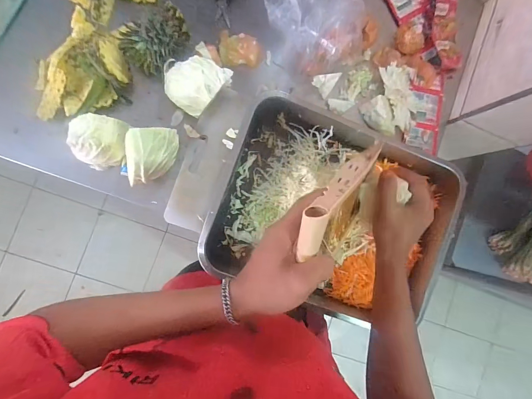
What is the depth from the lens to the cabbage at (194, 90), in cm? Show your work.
Edge pixels: (211, 59), (171, 101)
True size across the view ~ 10.6 cm
Apparent size = sqrt((211 - 171)**2 + (101 - 59)**2) = 58 px
Focal length ~ 300 px
Distance from the camera = focal length * true size / apparent size = 300 * 10.6 / 58 = 54.8 cm
